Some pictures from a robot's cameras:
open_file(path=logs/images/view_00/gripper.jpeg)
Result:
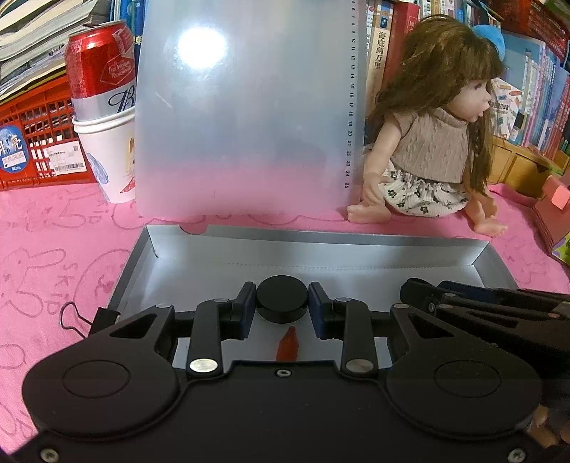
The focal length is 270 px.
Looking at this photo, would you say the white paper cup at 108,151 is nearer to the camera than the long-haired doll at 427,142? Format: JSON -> {"answer": true}
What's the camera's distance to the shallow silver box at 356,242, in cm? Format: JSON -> {"answer_cm": 19.6}
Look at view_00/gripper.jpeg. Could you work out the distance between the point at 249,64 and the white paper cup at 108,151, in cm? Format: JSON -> {"answer_cm": 15.8}
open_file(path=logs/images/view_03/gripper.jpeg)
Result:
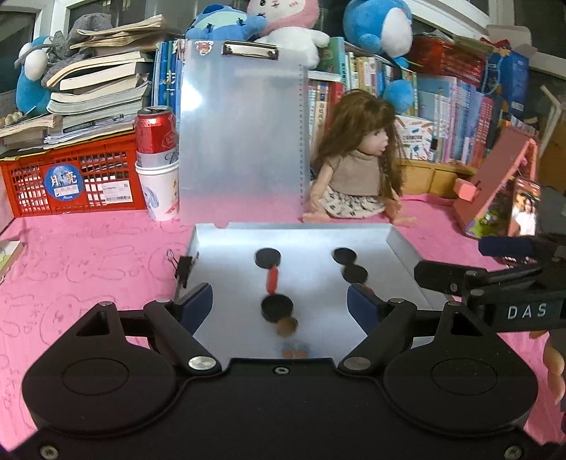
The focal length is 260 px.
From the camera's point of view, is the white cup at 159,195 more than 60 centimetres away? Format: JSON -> {"answer": false}
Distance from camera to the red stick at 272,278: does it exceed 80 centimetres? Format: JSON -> {"answer": false}
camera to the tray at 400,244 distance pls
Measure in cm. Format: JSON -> {"answer_cm": 37.7}
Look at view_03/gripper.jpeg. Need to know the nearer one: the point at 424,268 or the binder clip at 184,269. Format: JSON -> {"answer": "point at 424,268"}
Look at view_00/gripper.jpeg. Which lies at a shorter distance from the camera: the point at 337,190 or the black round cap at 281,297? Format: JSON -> {"answer": "black round cap at 281,297"}
